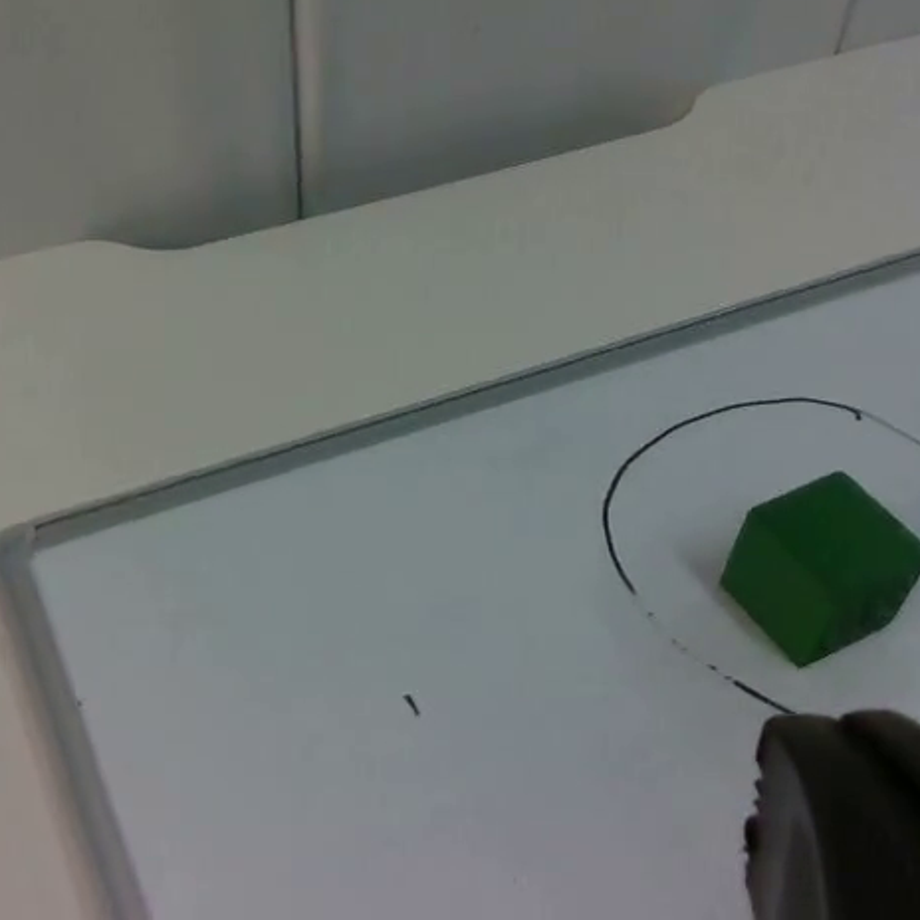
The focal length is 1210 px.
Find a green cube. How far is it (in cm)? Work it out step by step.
Location: (823, 568)
Endpoints: (760, 505), (882, 627)
Size in pixels = √((882 - 760)² + (627 - 505)²) = 173 px
Real size ≈ 7.3 cm
Depth = focal length × real size / size in pixels = 1210 × 7.3 / 173 = 51.1 cm
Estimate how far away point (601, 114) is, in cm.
80.5
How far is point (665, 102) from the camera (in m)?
0.821
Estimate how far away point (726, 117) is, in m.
0.796
